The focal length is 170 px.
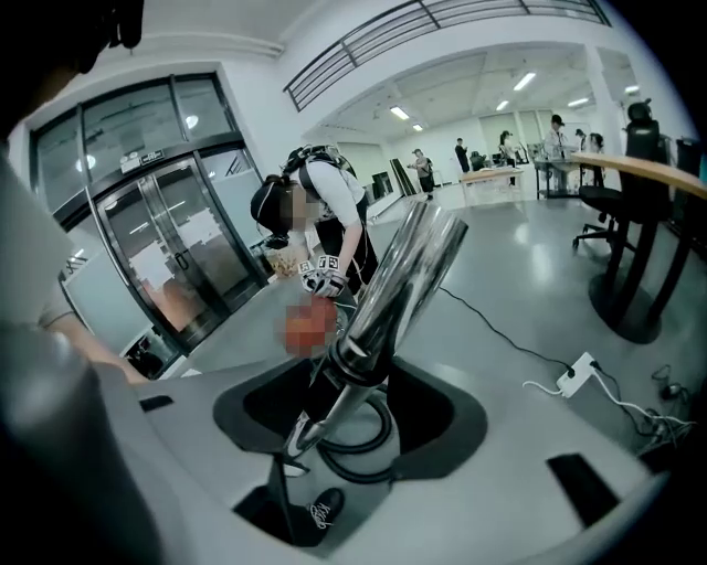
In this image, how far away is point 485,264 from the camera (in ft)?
3.61

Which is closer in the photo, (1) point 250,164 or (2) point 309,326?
(2) point 309,326

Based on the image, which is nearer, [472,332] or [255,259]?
[472,332]

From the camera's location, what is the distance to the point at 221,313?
219.5cm

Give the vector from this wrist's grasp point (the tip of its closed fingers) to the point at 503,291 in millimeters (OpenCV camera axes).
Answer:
(979, 48, 717)

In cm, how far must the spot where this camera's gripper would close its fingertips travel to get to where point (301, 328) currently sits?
58.6

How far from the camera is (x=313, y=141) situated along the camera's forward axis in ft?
10.37

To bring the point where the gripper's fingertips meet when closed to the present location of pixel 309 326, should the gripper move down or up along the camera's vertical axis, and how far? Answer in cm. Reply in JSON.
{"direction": "down", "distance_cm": 14.9}

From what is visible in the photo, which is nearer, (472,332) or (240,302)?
(472,332)

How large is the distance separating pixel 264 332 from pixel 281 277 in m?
1.41

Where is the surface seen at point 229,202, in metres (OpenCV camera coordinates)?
(-1.976, -1.222, 2.300)

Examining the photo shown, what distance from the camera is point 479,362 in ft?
1.94

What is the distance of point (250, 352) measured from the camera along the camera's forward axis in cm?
133.8

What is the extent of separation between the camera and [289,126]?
267.2 centimetres

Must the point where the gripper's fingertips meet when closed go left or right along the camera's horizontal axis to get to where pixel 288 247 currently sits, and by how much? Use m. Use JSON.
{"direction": "left", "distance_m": 0.964}

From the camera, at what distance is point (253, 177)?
8.471 ft

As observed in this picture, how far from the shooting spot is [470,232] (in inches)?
64.15

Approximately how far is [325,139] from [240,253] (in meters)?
3.41

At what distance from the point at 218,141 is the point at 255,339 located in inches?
124.47

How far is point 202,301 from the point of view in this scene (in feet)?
6.50

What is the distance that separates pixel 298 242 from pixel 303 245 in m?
0.10

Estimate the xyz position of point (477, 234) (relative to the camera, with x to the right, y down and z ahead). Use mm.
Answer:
(1399, -448, 1512)

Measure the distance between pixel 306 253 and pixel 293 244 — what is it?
0.32m

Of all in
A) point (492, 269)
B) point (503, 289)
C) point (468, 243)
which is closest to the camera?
point (503, 289)

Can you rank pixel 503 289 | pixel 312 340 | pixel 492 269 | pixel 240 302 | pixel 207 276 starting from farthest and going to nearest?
1. pixel 240 302
2. pixel 207 276
3. pixel 492 269
4. pixel 503 289
5. pixel 312 340

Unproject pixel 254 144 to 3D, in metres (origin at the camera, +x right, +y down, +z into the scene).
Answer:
(-1.625, -2.296, 2.221)

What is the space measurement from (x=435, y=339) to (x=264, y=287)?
2.77 metres
